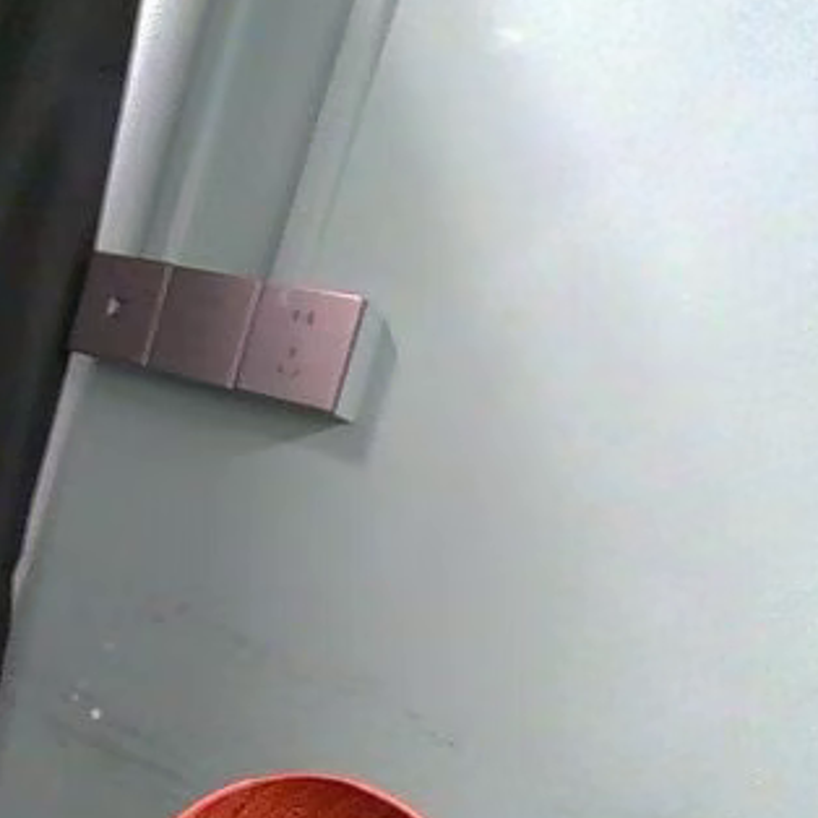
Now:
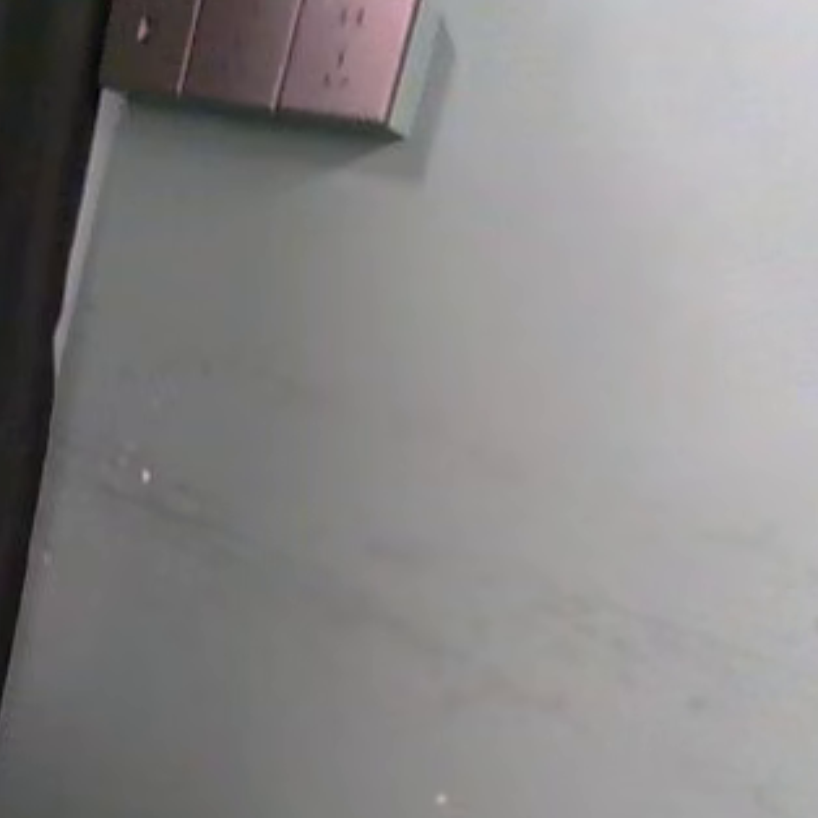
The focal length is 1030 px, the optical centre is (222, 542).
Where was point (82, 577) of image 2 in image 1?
[28, 809]
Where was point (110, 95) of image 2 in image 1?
[79, 357]
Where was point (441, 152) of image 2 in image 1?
[383, 437]
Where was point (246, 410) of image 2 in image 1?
[195, 659]
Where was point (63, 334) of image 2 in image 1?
[23, 573]
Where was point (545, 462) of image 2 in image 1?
[477, 733]
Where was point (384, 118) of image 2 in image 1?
[331, 405]
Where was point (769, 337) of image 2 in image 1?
[679, 633]
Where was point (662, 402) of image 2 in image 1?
[584, 685]
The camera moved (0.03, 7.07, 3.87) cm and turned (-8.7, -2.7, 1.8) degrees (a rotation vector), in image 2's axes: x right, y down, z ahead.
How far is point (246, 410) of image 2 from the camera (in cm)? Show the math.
Same point in image 1: (195, 659)
Lens distortion: small
Without the rotation = (195, 659) rotated by (8.7, 2.7, -1.8) degrees = (245, 502)
Shift in y = 502 - 410 = 92 px
Pixels from centre = 502 - 542 = -40 px
Depth = (focal length * move down - pixels from centre * move ahead) / shift = (1030 * 7.07 - (-40) * 3.87) / 92 = (7282.1 - (-154.8)) / 92 = 7436.9 / 92 = 80.8 cm
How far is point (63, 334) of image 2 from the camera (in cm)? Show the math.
Same point in image 1: (23, 573)
Lens distortion: small
Without the rotation = (23, 573) rotated by (8.7, 2.7, -1.8) degrees = (70, 422)
Shift in y = 422 - 334 = 88 px
Pixels from centre = 422 - 542 = -120 px
Depth = (focal length * move down - pixels from centre * move ahead) / shift = (1030 * 7.07 - (-120) * 3.87) / 88 = (7282.1 - (-464.4)) / 88 = 7746.5 / 88 = 88.0 cm
